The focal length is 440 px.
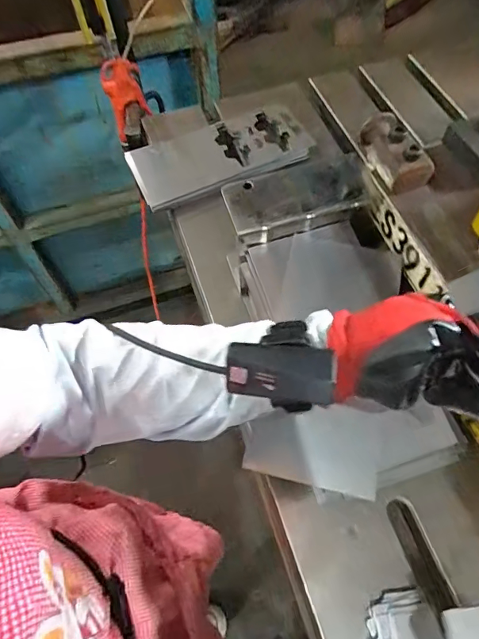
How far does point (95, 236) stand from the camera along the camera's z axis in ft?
4.378

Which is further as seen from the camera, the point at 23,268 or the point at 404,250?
the point at 23,268

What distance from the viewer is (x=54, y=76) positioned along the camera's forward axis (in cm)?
87.4

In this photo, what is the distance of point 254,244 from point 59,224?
0.947 m

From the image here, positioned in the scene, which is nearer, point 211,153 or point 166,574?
point 166,574

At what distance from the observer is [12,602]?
7.98 inches

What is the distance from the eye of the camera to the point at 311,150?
67.7 cm

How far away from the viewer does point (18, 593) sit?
0.207 metres

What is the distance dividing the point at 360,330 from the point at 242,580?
121.3cm

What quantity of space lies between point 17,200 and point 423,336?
116.8 cm

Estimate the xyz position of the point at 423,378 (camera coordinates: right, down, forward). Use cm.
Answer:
(13.2, 4.2, 31.8)

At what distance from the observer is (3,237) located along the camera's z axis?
121.2 cm

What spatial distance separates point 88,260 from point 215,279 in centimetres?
79.4

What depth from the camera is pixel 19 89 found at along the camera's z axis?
90.4cm

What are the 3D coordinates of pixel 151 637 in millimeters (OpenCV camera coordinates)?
(-73, 263, 368)

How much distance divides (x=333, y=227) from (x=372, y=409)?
208mm

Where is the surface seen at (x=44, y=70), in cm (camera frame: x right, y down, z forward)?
(-37.7, -48.1, 85.9)

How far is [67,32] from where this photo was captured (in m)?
0.839

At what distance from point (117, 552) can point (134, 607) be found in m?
0.051

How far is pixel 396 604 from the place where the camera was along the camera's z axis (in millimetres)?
394

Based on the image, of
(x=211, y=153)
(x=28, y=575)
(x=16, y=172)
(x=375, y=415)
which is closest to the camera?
(x=28, y=575)

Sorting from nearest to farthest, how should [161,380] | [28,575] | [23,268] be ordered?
[28,575] < [161,380] < [23,268]

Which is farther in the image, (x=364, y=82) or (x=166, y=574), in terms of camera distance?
(x=364, y=82)
